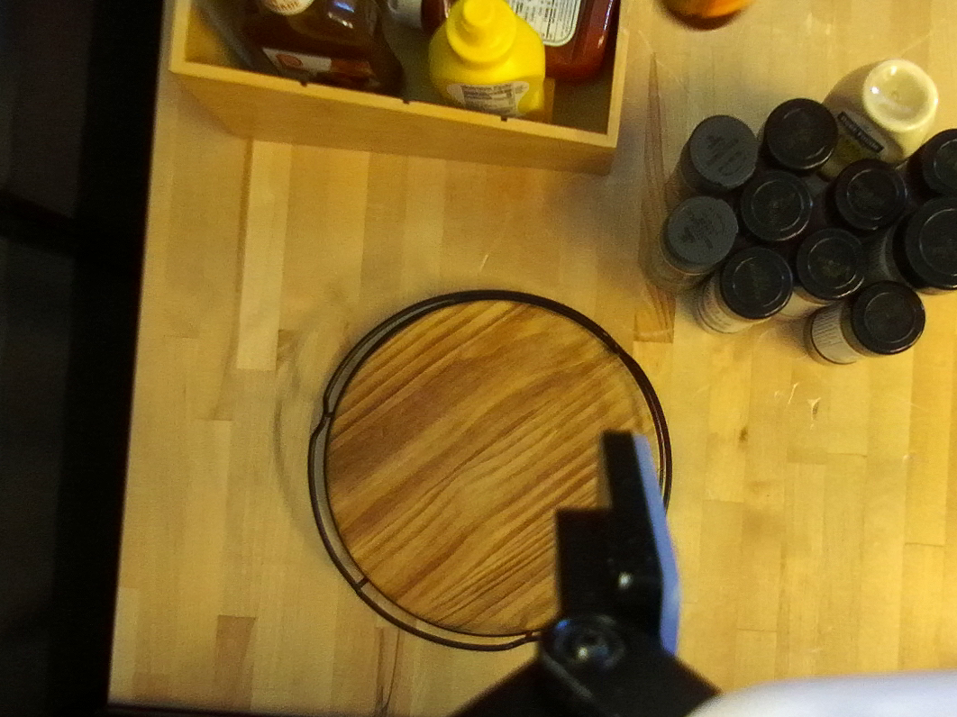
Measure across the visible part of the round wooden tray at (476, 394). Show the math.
Actual span ≈ 24.5 cm
Edge pixels: (355, 588), (597, 326)
Span in the image = √((597 - 355)² + (588 - 326)²) = 357 px
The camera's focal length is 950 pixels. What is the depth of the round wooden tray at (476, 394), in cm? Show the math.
Distance = focal length × actual span / span in the image = 950 × 24.5 / 357 = 65.2 cm
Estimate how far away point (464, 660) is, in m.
0.67
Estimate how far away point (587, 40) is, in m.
0.62
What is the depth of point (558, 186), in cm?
67.7
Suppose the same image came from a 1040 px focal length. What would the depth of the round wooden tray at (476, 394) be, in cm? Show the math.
Distance = focal length × actual span / span in the image = 1040 × 24.5 / 357 = 71.4 cm
